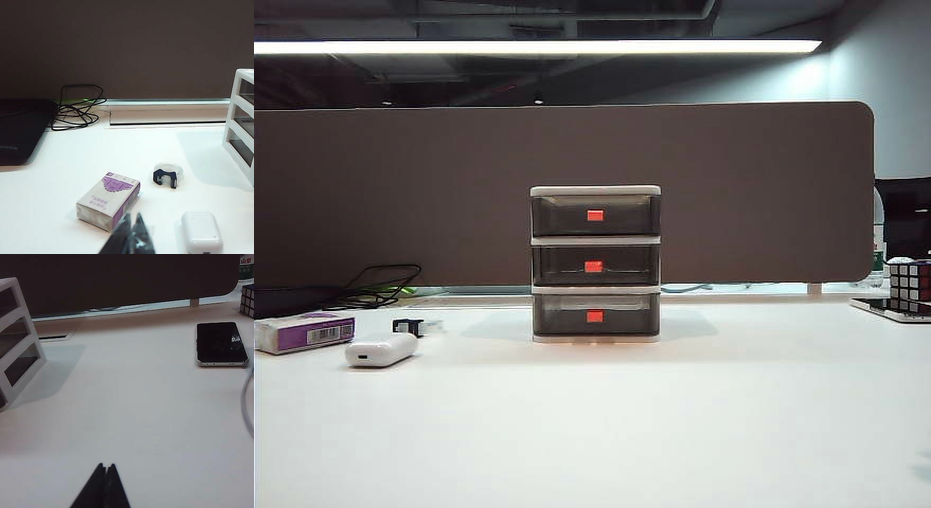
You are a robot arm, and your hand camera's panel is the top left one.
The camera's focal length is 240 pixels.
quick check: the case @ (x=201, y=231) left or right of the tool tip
right
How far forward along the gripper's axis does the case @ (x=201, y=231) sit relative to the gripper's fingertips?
120 millimetres
